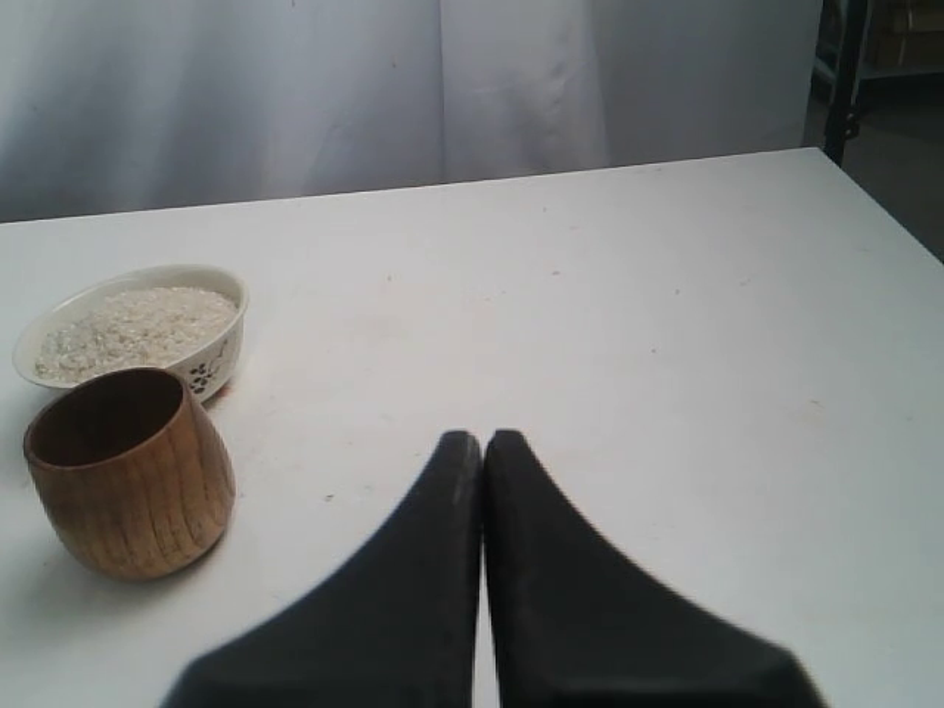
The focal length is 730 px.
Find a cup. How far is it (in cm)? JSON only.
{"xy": [130, 472], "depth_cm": 29.1}
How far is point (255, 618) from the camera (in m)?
0.310
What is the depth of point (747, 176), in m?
0.635
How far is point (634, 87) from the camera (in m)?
0.808
